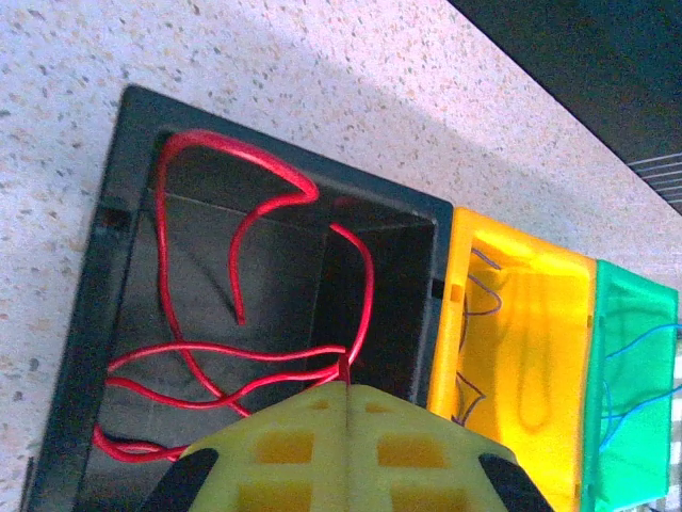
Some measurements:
1. Estimate how far from the lens the black bin at (92, 320) is.
0.097 meters
2. Say the depth of the green bin at (630, 448).
0.263 meters
3. Could you estimate how much farther the spot at pixel (556, 115) is from the camera than the spot at pixel (409, 452)?
0.282 meters
4. Do you think the spot at pixel (583, 200) or the spot at pixel (252, 313) is closer to the camera?
the spot at pixel (252, 313)
5. Straight-line distance, the black bin at (92, 320) to the spot at pixel (252, 313)?
0.100 meters
6. Which would the camera see as farther away: the spot at pixel (114, 290) or the spot at pixel (352, 300)?
the spot at pixel (352, 300)
